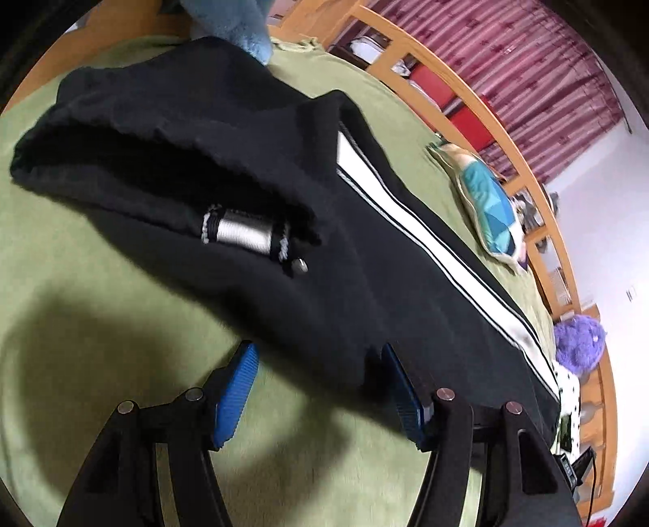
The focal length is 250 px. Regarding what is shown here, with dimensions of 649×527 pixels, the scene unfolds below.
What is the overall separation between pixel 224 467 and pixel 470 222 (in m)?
0.556

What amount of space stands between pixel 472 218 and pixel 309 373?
19.03 inches

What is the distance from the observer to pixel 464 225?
0.422 m

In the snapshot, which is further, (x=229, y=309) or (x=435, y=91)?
(x=435, y=91)

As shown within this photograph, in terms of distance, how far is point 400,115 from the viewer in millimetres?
562

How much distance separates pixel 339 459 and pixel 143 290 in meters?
0.126

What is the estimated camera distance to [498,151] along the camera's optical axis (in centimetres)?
157.3

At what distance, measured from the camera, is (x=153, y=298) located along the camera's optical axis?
3.59 inches

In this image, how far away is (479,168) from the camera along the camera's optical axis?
454 millimetres

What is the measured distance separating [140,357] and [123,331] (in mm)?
13

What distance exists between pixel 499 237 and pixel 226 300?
503 millimetres

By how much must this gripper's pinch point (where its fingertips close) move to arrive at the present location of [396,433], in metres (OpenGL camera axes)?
(0.049, -0.061, -0.001)

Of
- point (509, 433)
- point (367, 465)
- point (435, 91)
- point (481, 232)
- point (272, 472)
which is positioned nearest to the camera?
point (509, 433)

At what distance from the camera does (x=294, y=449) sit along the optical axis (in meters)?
0.097

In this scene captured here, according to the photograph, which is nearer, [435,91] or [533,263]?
[533,263]

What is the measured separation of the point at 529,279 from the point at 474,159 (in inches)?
27.00

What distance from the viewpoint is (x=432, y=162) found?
0.504m

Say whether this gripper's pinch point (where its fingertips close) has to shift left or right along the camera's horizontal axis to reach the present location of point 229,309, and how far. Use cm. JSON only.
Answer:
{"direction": "left", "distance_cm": 4.1}

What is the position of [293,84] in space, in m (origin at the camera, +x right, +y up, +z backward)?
(-0.041, 0.296, -0.288)

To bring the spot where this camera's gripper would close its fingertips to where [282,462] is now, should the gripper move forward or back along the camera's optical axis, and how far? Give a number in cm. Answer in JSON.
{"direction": "back", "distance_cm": 4.0}

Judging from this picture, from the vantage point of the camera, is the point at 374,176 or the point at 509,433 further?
the point at 374,176

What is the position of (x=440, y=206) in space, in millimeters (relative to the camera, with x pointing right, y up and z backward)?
(201, 125, -371)

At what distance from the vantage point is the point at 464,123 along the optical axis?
1384mm

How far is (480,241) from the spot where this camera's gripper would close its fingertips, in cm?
45.6

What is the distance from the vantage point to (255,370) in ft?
0.337

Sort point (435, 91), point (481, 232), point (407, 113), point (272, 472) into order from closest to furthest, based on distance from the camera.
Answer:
1. point (272, 472)
2. point (481, 232)
3. point (407, 113)
4. point (435, 91)

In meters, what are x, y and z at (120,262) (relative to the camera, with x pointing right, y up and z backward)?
(-0.092, 0.009, -0.087)
